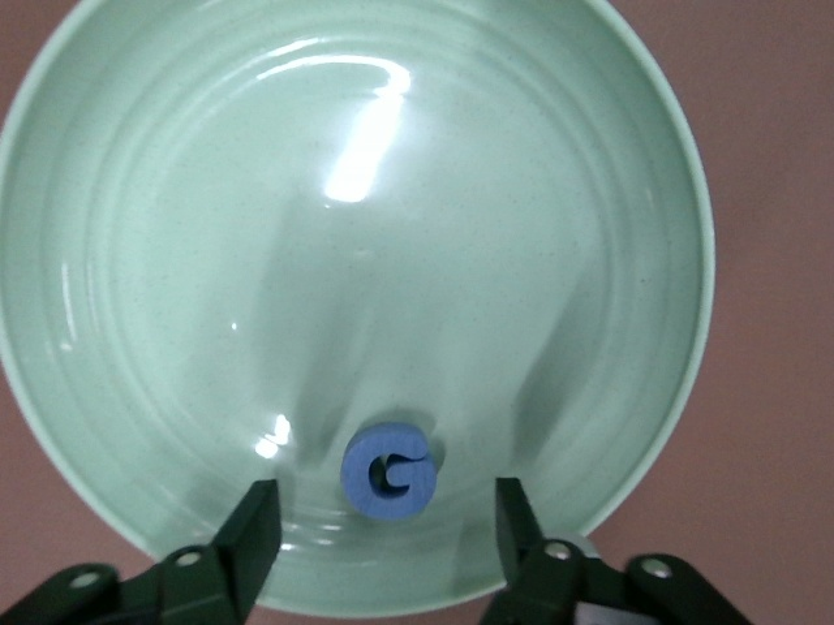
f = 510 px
Prompt: Could you estimate how far the pale green plate near column 296, row 222 is from the camera? Report lengths in cm. Just the number.
Response: 15.6

Prompt: Where's the pale green plate near column 296, row 222 relative to the claw, left or right?
Response: left

